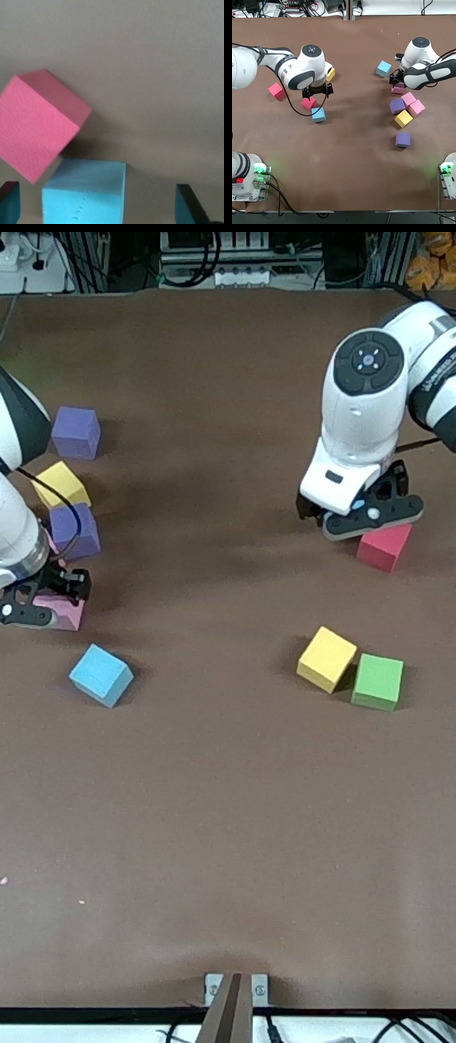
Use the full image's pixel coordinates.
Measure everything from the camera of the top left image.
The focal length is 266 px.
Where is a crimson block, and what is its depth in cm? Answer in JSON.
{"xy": [30, 125], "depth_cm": 19.1}
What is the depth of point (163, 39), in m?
0.227
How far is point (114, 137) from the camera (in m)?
0.248
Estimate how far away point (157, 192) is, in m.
0.255
